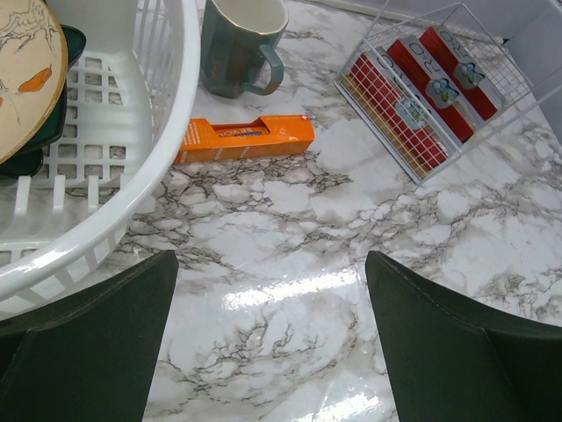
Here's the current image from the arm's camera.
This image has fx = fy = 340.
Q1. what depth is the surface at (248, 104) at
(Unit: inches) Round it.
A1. Around 17 inches.

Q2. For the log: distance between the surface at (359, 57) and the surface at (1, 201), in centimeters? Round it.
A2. It comes to 44 centimeters.

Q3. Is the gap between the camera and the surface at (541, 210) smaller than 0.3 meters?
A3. No

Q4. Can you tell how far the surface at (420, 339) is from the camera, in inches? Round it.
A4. Its depth is about 4 inches.

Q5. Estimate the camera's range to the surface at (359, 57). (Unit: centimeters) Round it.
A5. Depth: 48 centimeters.

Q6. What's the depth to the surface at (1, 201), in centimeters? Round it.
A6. 27 centimeters or so.

